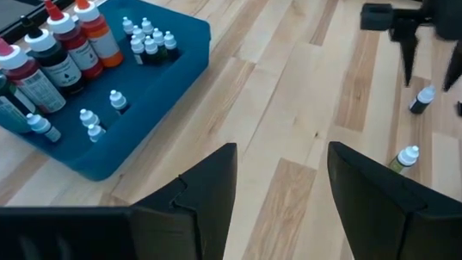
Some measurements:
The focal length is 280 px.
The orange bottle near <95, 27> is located 38 cm from the end effector's fingertips.
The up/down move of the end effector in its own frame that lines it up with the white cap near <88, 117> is 7 cm down.
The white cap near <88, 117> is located 30 cm from the end effector's fingertips.
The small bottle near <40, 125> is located 34 cm from the end effector's fingertips.
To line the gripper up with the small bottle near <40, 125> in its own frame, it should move 27 cm left and 8 cm down.
